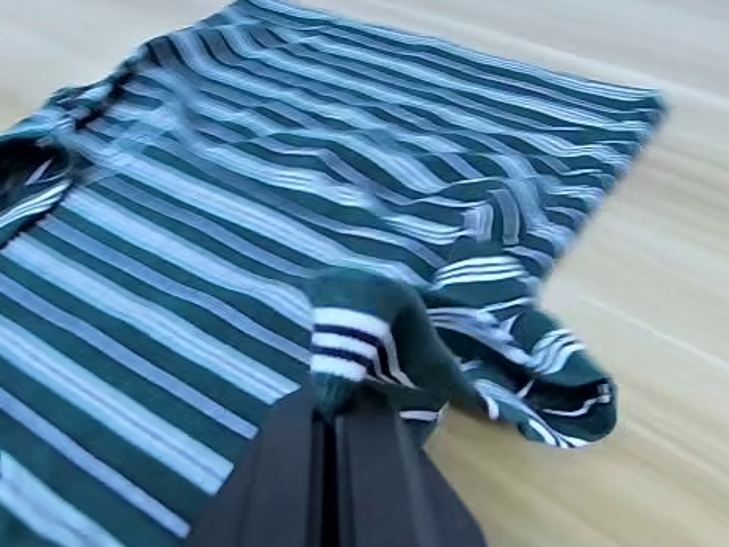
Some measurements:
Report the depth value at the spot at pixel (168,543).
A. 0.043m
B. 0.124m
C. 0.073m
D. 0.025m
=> B.
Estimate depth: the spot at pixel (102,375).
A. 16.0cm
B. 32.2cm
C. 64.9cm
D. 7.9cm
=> A.
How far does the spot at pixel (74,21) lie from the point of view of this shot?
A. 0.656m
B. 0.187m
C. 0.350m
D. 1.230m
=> C.
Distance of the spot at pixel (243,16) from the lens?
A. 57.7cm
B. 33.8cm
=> B.
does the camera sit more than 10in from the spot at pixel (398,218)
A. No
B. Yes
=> A.
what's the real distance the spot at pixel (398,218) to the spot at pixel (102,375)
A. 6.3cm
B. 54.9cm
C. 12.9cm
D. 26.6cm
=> C.
